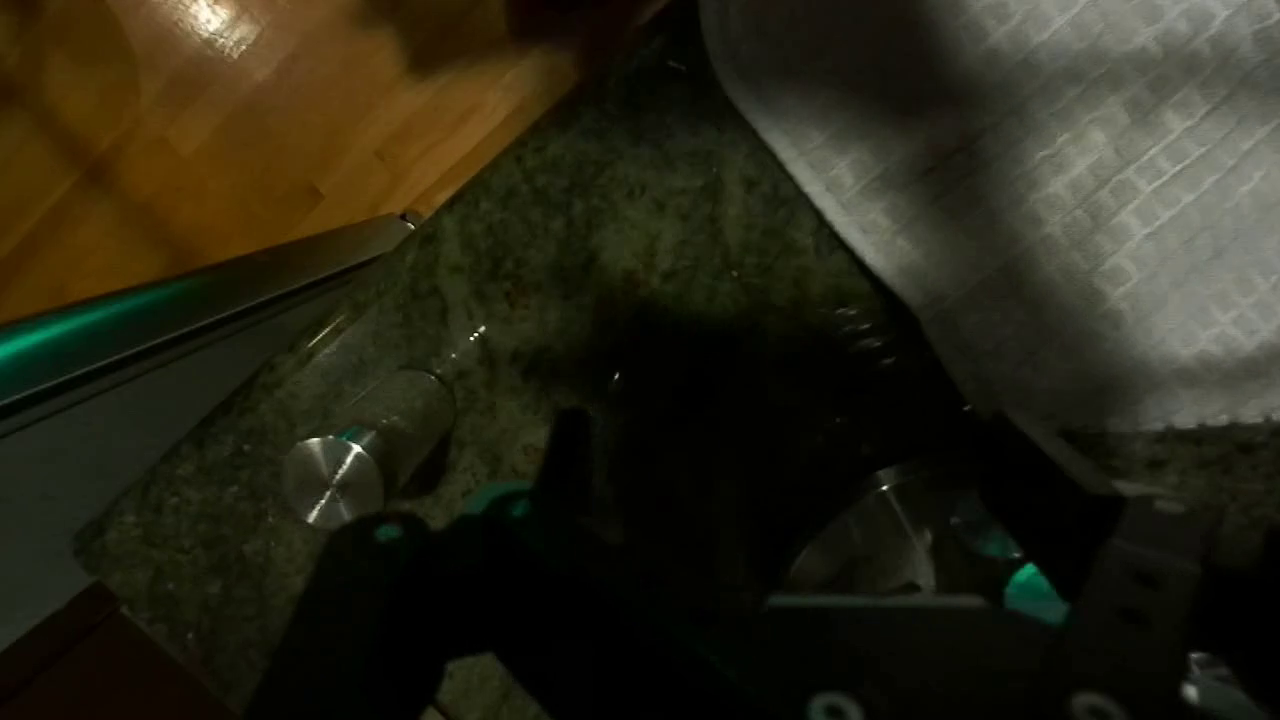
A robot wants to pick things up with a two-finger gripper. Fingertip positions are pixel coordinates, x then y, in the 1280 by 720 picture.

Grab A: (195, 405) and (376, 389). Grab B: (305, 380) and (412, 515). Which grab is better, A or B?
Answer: B

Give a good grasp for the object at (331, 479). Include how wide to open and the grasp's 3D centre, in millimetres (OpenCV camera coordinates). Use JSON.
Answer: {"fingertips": [[311, 400], [416, 502]], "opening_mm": 63, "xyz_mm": [-123, 39, 323]}

